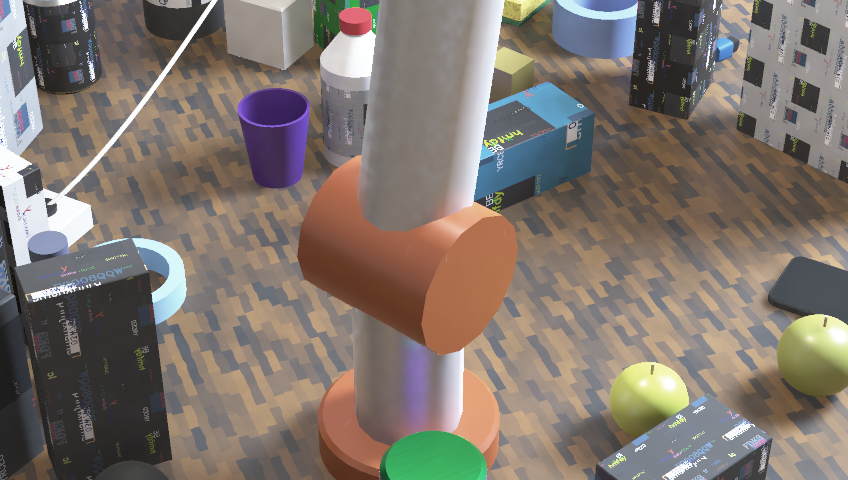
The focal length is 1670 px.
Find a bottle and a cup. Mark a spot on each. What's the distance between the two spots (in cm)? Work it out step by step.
Bottle: pixel (346, 86), depth ~ 156.2 cm
Cup: pixel (275, 135), depth ~ 154.7 cm
Gap across the image ~ 8.0 cm
Depth gap = 156.2 - 154.7 = 1.5 cm
Distance = sqrt(gap across the image**2 + depth gap**2) = sqrt(8.0**2 + 1.5**2) = 8.1 cm
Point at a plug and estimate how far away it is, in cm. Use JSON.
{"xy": [726, 48], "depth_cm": 177.2}
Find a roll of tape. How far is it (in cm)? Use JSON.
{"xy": [595, 27], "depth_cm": 176.5}
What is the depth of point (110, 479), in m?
1.20
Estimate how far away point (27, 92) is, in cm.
163.0
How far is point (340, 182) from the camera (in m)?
1.19
